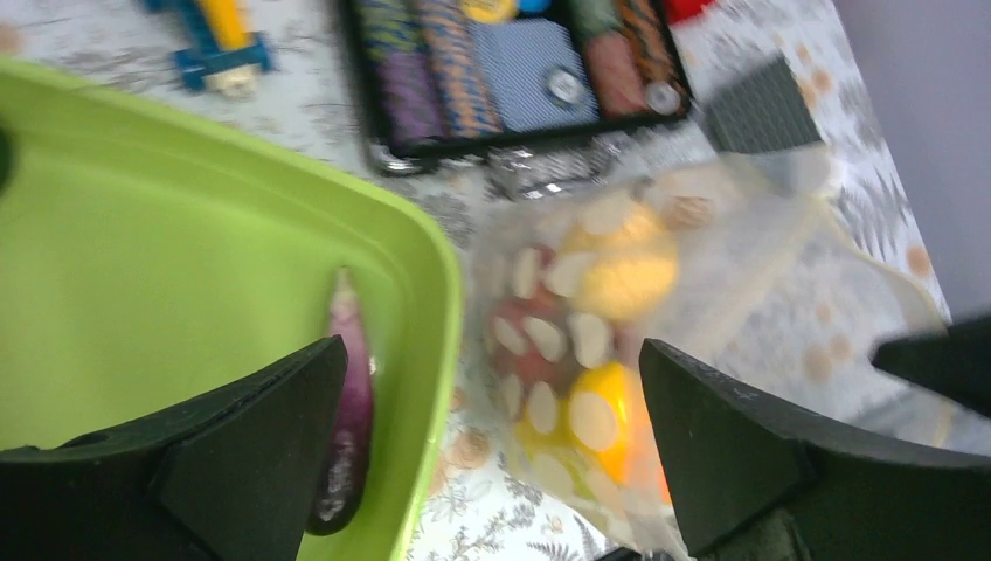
Q: The tray at pixel (180, 230) sits on which side of the fingers, left or right?
(A) left
(B) right
A: (A) left
Q: Tell me how much farther the gripper must advance to line up with the tray at pixel (180, 230).
(A) 0.16 m
(B) 0.10 m
(C) 0.26 m
(D) 0.42 m
A: (A) 0.16 m
